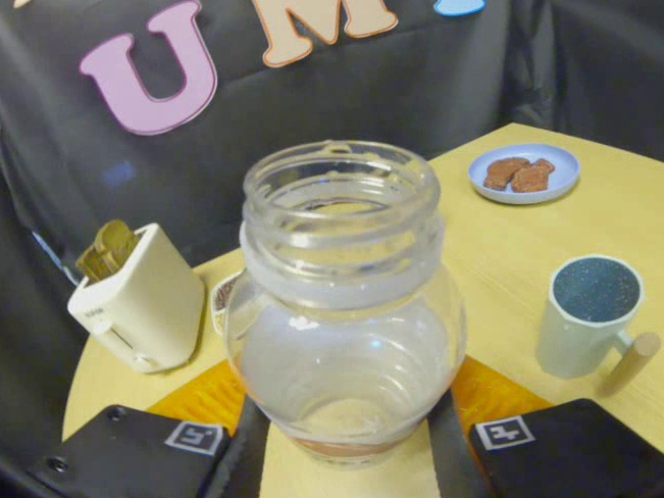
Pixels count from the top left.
Operator: Please tell me the depth of point x=207, y=95 as seen from the camera. I need it in cm. Reply in plain English.
Robot: I'd estimate 59 centimeters.
Operator: Which is at less depth: point x=190, y=217 or point x=198, y=341? Reply in plain English.
Robot: Point x=198, y=341 is in front.
Operator: need distance point x=511, y=103 to point x=198, y=341
I need it in cm. Reply in plain English.
Robot: Best guess: 102 centimeters.
Operator: How far from the camera would you say point x=474, y=290 is? I need it in cm. Reply in plain English.
Robot: Point x=474, y=290 sits about 37 centimeters away.
Operator: Find the distance between point x=237, y=96 and point x=190, y=217. I need it in cm. Reply in plain English.
Robot: Straight line: 33 centimeters.
Operator: Point x=473, y=133 and point x=237, y=96: which of them is farther from the lens? Reply in plain English.
Robot: Looks like point x=473, y=133.
Operator: How far off is point x=473, y=133 from point x=207, y=95? I need it in cm. Reply in plain English.
Robot: That's roughly 69 centimeters.
